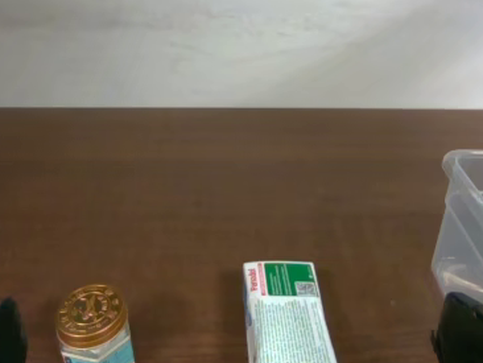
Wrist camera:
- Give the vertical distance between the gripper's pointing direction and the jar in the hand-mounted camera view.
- 115 mm down.
